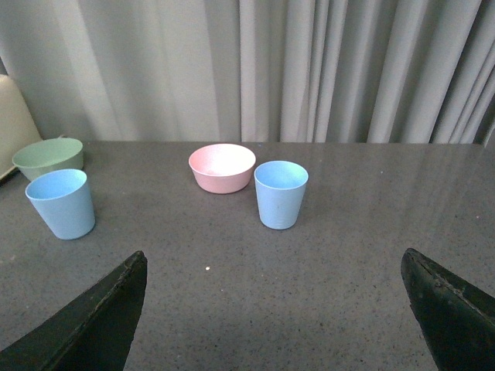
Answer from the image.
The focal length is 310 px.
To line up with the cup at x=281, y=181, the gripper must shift right.
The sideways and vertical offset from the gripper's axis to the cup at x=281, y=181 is 4.3 cm right and 16.4 cm down.
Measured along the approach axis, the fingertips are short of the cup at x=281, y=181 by 35.3 cm.
